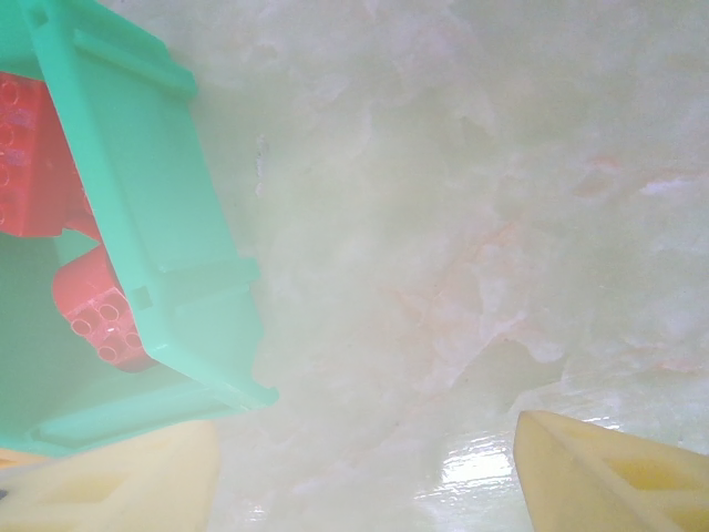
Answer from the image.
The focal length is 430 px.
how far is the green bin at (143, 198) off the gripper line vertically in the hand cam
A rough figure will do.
up: 0.03 meters
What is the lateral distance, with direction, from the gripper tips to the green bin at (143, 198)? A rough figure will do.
left: 0.07 meters
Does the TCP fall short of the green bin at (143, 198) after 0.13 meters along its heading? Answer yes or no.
no
